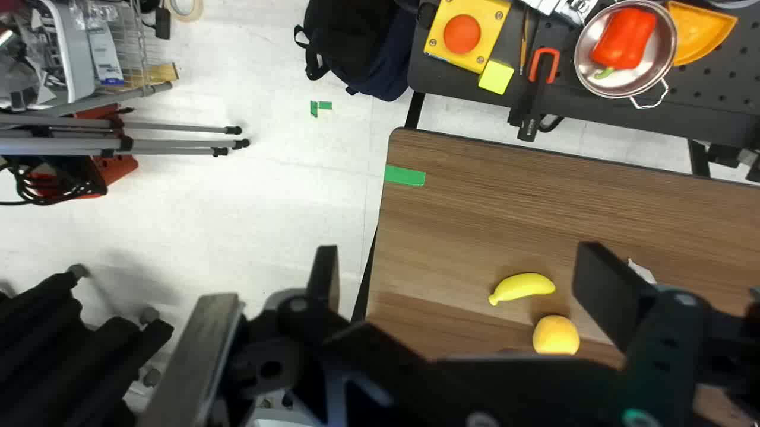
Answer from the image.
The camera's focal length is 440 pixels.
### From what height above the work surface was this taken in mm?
around 616 mm

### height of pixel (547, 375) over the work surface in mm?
around 544 mm

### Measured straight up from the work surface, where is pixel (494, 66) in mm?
around 17 mm

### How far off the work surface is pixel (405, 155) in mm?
around 0 mm

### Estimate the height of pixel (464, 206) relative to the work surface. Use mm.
around 0 mm

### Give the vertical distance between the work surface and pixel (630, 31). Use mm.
around 40 mm

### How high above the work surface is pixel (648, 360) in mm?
around 542 mm

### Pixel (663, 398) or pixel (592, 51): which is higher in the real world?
pixel (663, 398)

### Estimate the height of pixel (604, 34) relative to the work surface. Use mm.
around 19 mm

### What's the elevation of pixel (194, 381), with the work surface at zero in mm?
around 563 mm

